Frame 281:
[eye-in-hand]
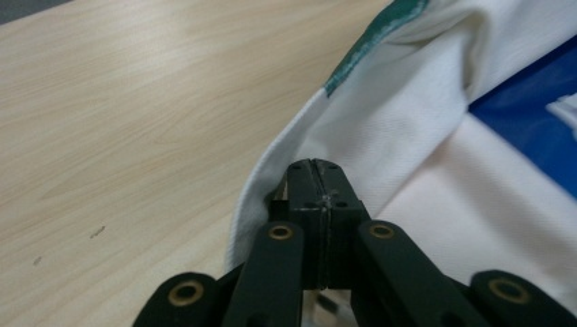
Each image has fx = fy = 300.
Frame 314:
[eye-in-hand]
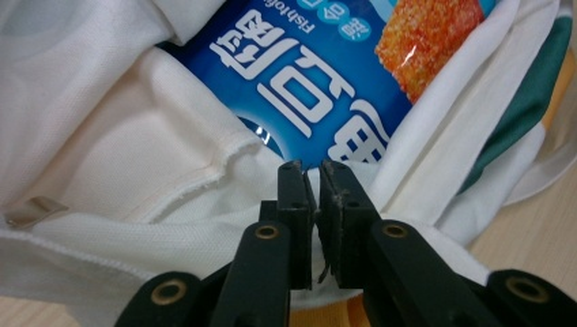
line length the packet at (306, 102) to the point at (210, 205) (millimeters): 67
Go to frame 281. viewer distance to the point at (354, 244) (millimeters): 73
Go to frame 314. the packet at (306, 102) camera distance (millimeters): 145
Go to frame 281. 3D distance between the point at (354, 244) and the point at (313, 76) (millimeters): 166
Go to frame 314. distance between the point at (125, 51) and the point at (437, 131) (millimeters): 135
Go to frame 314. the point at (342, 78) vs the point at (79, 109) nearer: point at (79, 109)
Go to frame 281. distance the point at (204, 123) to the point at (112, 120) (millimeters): 65
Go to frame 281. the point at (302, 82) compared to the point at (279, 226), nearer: point at (279, 226)
